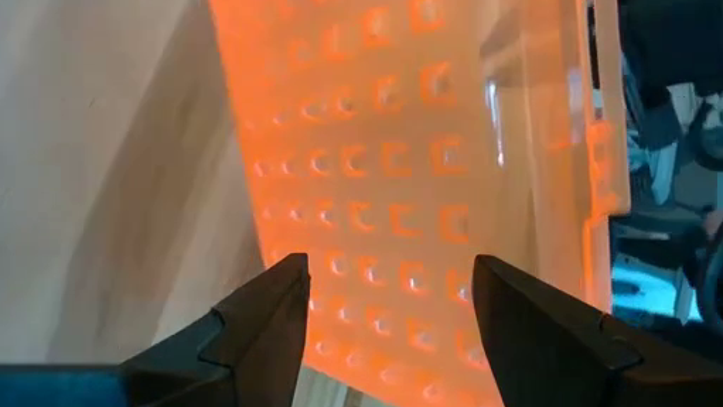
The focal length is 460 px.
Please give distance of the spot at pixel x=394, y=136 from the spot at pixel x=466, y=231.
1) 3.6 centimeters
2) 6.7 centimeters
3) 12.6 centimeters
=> 1) 3.6 centimeters
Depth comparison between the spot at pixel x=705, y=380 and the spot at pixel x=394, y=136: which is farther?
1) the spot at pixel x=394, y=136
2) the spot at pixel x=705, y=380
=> 1) the spot at pixel x=394, y=136
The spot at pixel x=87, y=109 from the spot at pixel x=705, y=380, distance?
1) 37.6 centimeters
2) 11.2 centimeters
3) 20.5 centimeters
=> 3) 20.5 centimeters
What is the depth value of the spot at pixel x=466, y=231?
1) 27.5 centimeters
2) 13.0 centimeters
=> 2) 13.0 centimeters
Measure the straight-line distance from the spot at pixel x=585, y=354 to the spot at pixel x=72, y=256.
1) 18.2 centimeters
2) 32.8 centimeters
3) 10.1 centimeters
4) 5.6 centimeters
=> 1) 18.2 centimeters
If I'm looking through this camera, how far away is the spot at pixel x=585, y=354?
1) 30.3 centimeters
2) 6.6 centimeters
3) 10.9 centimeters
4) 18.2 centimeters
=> 2) 6.6 centimeters
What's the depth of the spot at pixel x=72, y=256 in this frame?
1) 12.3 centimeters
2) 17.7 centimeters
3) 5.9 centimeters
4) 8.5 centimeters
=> 2) 17.7 centimeters
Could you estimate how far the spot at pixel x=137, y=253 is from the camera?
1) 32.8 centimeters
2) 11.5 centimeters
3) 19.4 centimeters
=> 3) 19.4 centimeters
